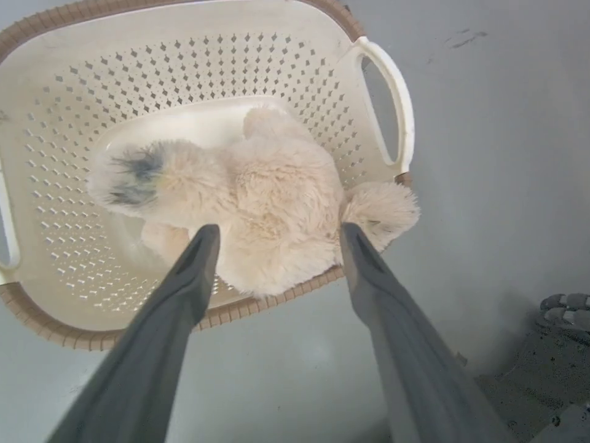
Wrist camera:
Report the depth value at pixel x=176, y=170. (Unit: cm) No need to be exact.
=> 16 centimeters.
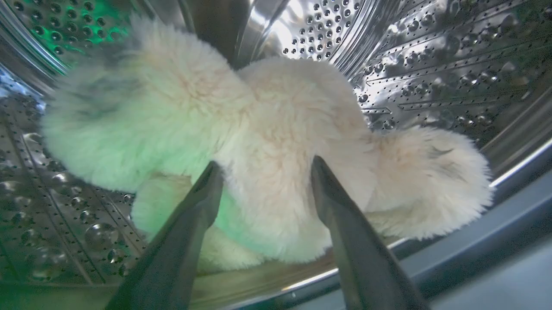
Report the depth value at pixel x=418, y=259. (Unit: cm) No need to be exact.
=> 11 centimeters.
